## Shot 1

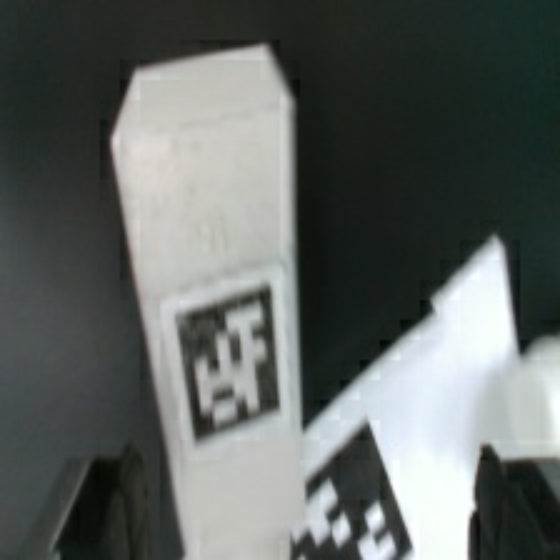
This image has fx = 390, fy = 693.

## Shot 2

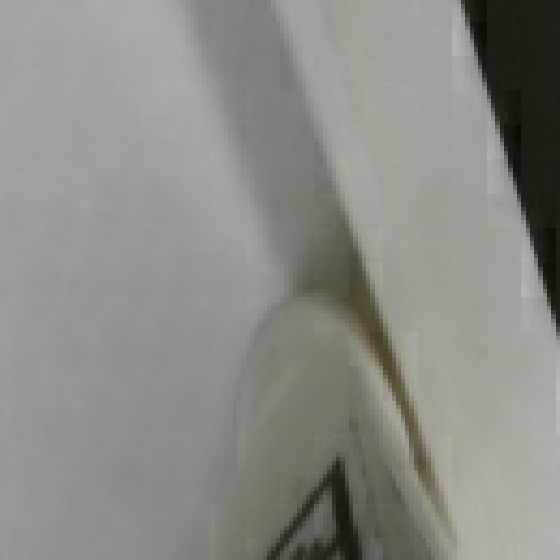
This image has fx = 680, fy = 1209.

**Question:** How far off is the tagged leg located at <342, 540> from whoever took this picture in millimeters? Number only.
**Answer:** 88

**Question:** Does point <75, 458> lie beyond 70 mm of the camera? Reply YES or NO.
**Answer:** YES

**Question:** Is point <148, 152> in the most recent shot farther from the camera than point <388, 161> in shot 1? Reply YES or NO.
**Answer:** YES

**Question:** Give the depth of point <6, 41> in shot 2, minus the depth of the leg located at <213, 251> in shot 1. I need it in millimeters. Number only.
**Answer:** 61

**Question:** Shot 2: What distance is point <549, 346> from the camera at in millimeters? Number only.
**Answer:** 125

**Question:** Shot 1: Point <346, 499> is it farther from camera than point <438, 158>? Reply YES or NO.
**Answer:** YES

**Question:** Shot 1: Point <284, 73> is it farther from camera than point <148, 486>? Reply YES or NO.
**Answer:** NO

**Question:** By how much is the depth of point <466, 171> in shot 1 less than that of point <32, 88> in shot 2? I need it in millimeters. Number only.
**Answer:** 21

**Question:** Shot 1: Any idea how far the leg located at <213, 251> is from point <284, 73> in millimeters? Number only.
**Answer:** 37

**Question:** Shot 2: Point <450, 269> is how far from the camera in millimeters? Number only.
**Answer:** 122

